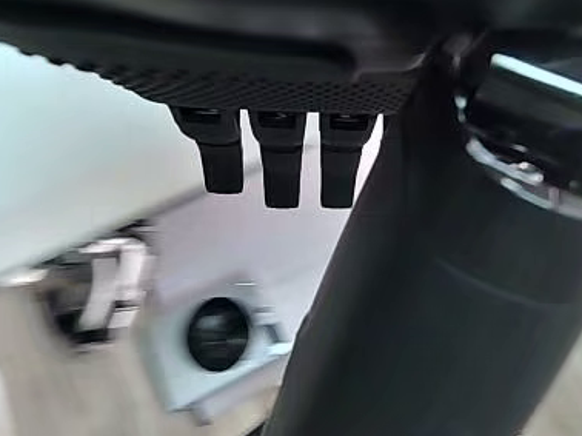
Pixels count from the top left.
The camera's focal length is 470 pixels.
In the comparison between point <454, 96> and point <302, 362>, the closer to the camera is point <454, 96>.
Comparing point <321, 332> and point <231, 10>, the smaller distance from the camera belongs to point <231, 10>.
The depth of point <348, 60> is 7 centimetres.
The distance between the lens and point <573, 140> is 6 centimetres.
Looking through the camera, point <458, 373> is about 8 centimetres away.
